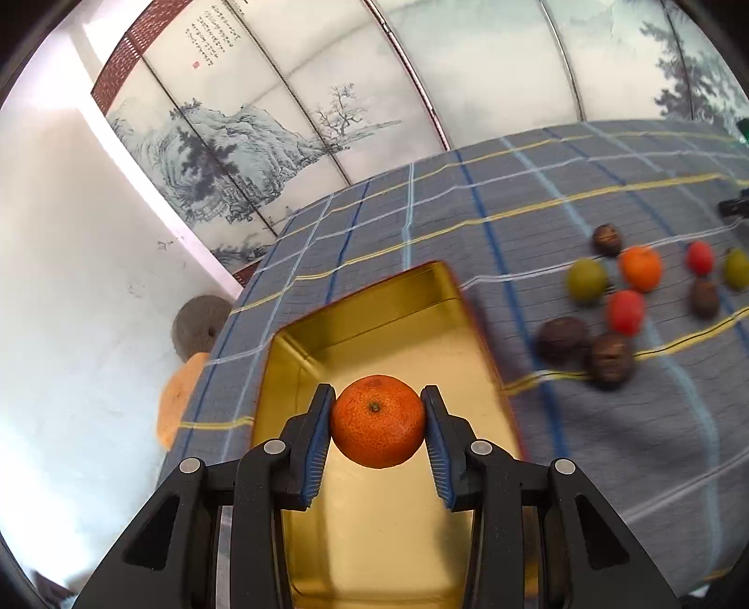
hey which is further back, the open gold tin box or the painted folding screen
That's the painted folding screen.
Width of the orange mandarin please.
0.034 meters, roughly.
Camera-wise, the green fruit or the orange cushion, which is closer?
It's the green fruit.
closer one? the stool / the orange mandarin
Should be the orange mandarin.
